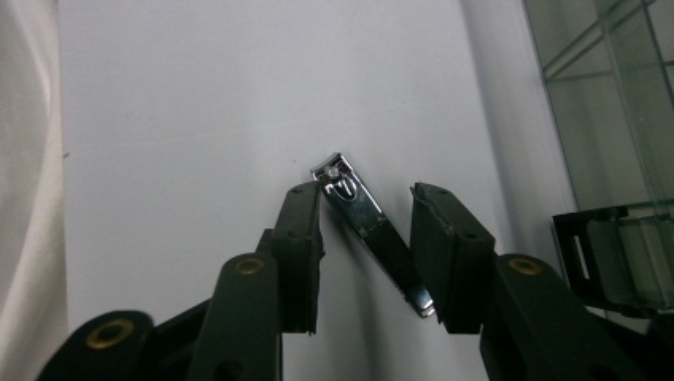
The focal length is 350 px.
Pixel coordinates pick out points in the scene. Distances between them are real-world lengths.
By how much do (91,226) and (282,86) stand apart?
0.262ft

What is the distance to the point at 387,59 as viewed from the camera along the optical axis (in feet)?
0.394

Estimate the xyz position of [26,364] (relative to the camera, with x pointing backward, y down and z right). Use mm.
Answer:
(-149, 76, -134)

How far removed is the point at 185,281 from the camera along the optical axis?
0.364 feet

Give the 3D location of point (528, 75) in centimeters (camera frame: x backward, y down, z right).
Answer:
(-11.8, -3.9, 6.6)

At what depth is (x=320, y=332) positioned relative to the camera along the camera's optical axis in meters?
0.107

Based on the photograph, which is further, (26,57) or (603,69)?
(26,57)

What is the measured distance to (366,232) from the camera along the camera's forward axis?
10.7 centimetres

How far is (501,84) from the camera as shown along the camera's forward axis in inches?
4.62

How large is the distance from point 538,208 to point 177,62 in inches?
5.22

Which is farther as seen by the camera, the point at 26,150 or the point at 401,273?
the point at 26,150

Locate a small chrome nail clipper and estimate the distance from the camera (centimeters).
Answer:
(374, 230), 10.8 centimeters

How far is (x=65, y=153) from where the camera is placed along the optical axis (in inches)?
4.69

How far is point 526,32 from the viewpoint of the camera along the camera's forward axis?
0.393 feet

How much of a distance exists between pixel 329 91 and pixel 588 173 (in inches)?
3.29

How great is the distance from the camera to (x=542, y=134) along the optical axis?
114 millimetres

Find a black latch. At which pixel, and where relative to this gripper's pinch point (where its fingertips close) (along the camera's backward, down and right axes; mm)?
(596, 256), offset (24, 11, 58)
